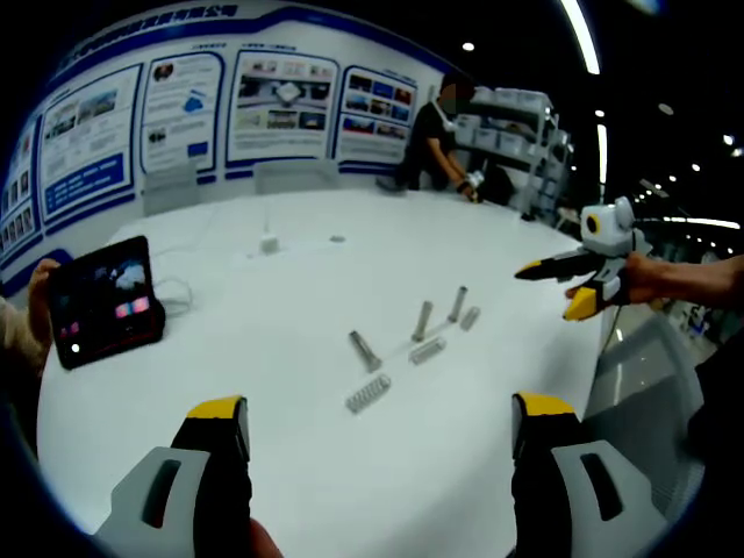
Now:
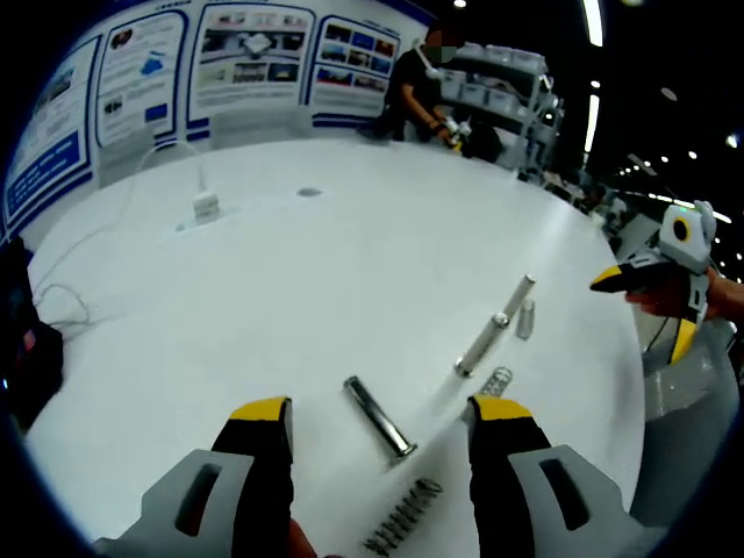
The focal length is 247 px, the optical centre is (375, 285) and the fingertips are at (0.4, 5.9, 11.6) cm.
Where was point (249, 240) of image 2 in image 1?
[301, 268]
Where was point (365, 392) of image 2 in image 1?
[359, 337]
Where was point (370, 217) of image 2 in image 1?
[382, 258]
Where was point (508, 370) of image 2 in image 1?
[444, 339]
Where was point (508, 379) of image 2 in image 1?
[443, 345]
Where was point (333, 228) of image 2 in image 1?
[357, 264]
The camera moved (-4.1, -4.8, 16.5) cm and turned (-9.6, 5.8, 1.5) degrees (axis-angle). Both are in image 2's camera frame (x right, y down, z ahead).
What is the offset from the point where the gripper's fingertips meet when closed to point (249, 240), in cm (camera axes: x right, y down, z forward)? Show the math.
In image 1: (301, 268)
Lens distortion: too large to triangulate
Estimated depth ≈ 25.0 cm
Right of the camera ≈ -14.3 cm
Down from the camera ≈ -5.1 cm
From the fingertips = (right, down, depth) − fingertips = (-14.3, -5.1, 25.0) − (0.4, 5.9, 11.6) = (-14.7, -11.0, 13.4) cm
Between the fingers? no
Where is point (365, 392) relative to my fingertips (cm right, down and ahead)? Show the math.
In image 1: (359, 337)
Lens distortion: small
Without the rotation = (359, 337) rotated by (9.6, -5.8, -1.5) degrees = (335, 296)
Disparity in y = 296 − 392 = -96 px
Pixels from centre = 296 − 285 = 11 px
Depth = (focal length × move down − pixels from centre × move ahead) / disparity = (247 × (-4.8) − 11 × 16.5) / (-96) = (-1185.6 − 181.5) / (-96) = -1367.1 / (-96) = 14.2 cm
Right of the camera ≈ -0.6 cm
Down from the camera ≈ 6.7 cm
From the fingertips = (right, down, depth) − fingertips = (-0.6, 6.7, 14.2) − (0.4, 5.9, 11.6) = (-1.0, 0.8, 2.6) cm
Between the fingers? no
